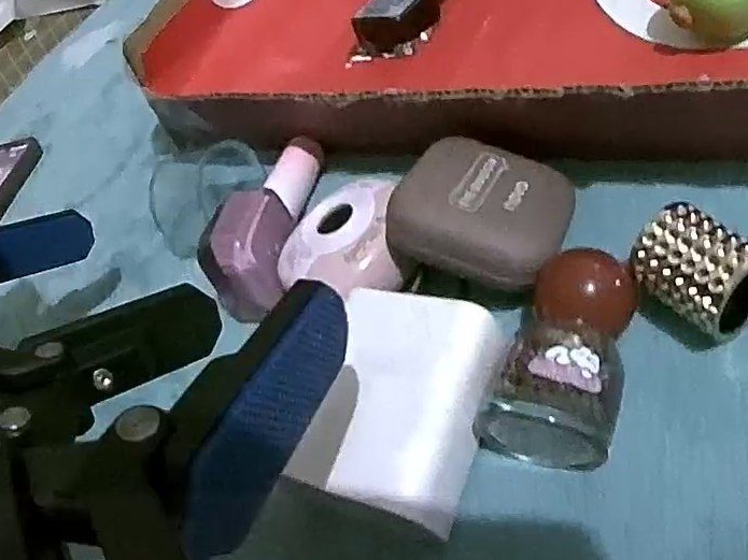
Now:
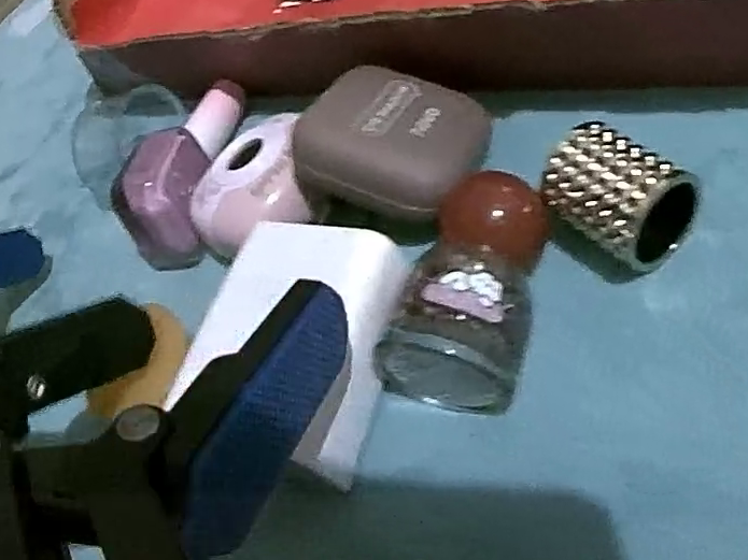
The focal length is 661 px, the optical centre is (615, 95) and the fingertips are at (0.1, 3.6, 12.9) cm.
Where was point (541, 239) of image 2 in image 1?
[630, 311]
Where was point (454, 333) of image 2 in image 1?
[555, 402]
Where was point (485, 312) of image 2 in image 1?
[586, 383]
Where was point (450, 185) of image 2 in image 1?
[542, 260]
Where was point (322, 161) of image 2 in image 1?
[418, 234]
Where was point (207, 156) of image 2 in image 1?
[291, 215]
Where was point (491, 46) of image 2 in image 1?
[573, 121]
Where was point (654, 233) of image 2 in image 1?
[734, 308]
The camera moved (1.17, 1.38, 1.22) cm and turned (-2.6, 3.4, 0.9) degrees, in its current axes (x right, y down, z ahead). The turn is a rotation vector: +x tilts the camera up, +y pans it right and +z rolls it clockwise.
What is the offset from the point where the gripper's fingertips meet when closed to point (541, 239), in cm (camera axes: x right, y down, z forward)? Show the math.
In image 1: (630, 311)
Lens distortion: small
With the camera's turn undone = (630, 311) rotated by (2.6, -3.4, -0.9) degrees = (594, 278)
Disparity in x = 594 - 541 = 53 px
Pixels from centre = 594 - 615 = -21 px
Depth = (focal length · move right - pixels from centre · move ahead) / disparity = (661 · 1.17 - (-21) · 1.22) / 53 = (773.37 - (-25.62)) / 53 = 798.99 / 53 = 15.1 cm
Right of the camera = (x - centre x) · depth / focal length = (541 - 615) · 15.1 / 661 = -1.7 cm
Down from the camera = (y - centre y) · depth / focal length = (239 - 95) · 15.1 / 661 = 3.3 cm
Offset = (right, down, depth) - fingertips = (-1.7, 3.3, 15.1) - (0.1, 3.6, 12.9) = (-1.8, -0.3, 2.2) cm
Between the fingers? no
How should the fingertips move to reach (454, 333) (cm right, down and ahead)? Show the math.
In image 1: (555, 402)
Lens distortion: too large to triangulate
Depth by eye ≈ 11.9 cm
Right of the camera ≈ -3.1 cm
Down from the camera ≈ 4.6 cm
Offset = (right, down, depth) - fingertips = (-3.1, 4.6, 11.9) - (0.1, 3.6, 12.9) = (-3.2, 1.0, -1.0) cm
Between the fingers? maybe
